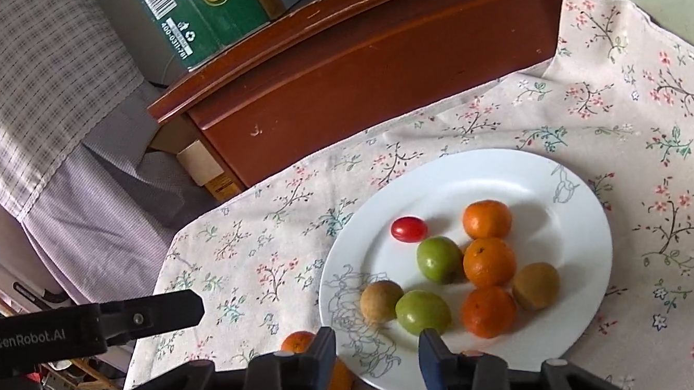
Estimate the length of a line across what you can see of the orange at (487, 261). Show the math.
Actual size ≈ 3.2 cm
Edge pixels: (462, 266), (515, 257)
Apparent size = √((515 - 462)² + (266 - 257)²) = 54 px
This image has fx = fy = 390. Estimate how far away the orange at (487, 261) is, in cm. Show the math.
Distance = focal length · actual size / apparent size = 390 · 3.2 / 54 = 23.1 cm
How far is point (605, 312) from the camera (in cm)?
19.0
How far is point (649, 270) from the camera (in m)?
0.190
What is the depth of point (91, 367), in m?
0.750
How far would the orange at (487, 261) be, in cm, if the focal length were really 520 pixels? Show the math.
Distance = focal length · actual size / apparent size = 520 · 3.2 / 54 = 30.8 cm
